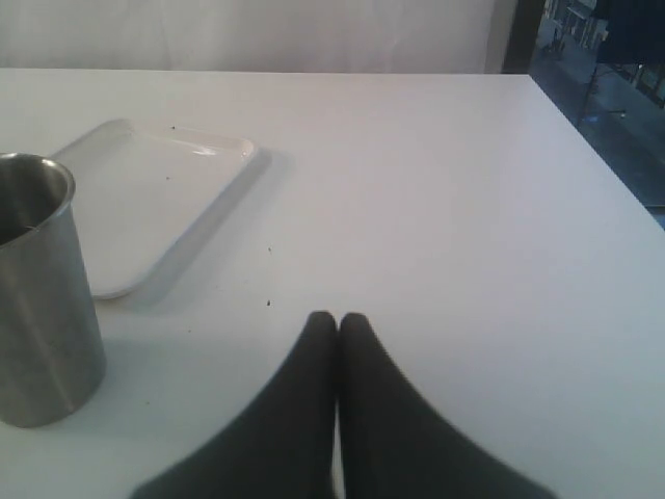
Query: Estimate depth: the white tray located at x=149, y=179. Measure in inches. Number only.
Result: 19.2
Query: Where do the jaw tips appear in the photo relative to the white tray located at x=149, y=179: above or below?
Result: Below
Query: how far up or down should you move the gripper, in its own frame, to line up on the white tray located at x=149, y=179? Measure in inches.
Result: 2.1 down
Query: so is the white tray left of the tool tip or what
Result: Yes
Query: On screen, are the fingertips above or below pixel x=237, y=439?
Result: Above
